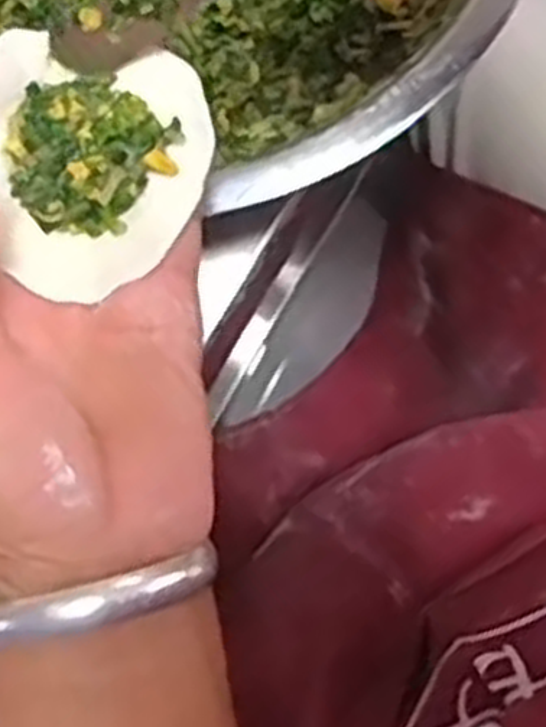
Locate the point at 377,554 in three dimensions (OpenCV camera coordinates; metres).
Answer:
(0.047, 0.085, 0.510)

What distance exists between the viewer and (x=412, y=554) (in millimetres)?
500

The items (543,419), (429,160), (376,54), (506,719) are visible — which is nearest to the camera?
(506,719)

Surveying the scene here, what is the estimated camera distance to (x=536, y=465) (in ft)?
1.607

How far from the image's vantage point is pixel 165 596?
0.268m

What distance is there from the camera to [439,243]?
577 mm

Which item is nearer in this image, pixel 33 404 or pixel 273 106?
pixel 33 404

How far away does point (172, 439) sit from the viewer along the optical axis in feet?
0.903

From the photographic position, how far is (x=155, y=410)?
278mm

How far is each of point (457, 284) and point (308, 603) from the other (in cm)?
18.4

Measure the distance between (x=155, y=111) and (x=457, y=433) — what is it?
27.8 cm

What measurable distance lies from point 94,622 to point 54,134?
12.9 centimetres

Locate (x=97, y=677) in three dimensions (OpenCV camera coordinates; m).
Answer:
(-0.039, 0.069, 0.258)

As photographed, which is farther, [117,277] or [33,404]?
[117,277]

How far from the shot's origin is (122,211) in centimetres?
30.6

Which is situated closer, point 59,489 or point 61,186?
point 59,489

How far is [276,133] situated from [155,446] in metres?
0.169

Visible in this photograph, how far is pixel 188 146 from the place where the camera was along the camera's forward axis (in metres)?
0.300

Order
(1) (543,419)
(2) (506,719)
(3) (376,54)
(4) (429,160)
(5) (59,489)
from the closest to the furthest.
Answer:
(5) (59,489)
(2) (506,719)
(3) (376,54)
(1) (543,419)
(4) (429,160)

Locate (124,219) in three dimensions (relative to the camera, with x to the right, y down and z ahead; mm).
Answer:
(-41, -41, 306)

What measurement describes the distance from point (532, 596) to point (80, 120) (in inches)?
8.86

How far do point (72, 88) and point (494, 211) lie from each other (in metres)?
0.287

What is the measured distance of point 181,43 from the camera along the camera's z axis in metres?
0.395
